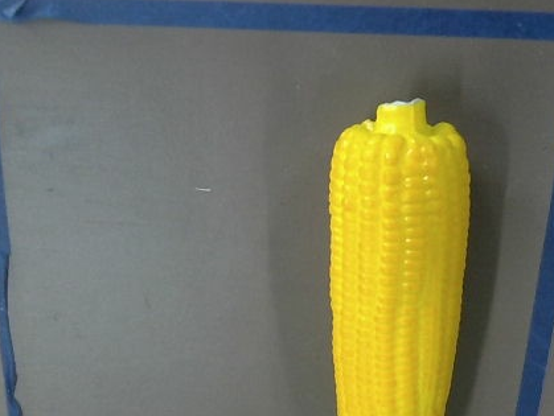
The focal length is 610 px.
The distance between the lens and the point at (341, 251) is 21.8 cm.
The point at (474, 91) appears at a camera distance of 23.3 cm.
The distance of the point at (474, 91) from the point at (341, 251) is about 8.0 cm.
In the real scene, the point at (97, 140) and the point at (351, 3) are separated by 11.3 cm, point to point.
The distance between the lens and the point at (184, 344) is 27.2 cm.
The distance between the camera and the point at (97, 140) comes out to 25.4 cm.
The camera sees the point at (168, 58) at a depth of 24.3 cm.
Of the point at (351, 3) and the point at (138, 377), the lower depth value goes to the point at (351, 3).
